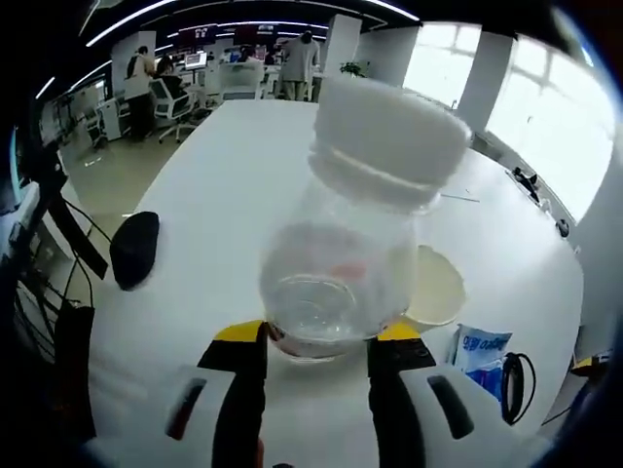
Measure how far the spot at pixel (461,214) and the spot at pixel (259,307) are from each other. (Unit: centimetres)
41.3 centimetres.

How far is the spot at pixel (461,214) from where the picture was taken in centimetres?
35.4 centimetres.

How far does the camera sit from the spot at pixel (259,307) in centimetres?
17.3 centimetres.

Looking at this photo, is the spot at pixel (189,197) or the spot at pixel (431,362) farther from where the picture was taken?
The spot at pixel (189,197).

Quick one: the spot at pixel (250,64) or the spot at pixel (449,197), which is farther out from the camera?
The spot at pixel (250,64).

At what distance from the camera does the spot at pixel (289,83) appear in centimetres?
206.6 centimetres.

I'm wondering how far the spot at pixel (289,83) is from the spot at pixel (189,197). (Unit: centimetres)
257.7 centimetres.

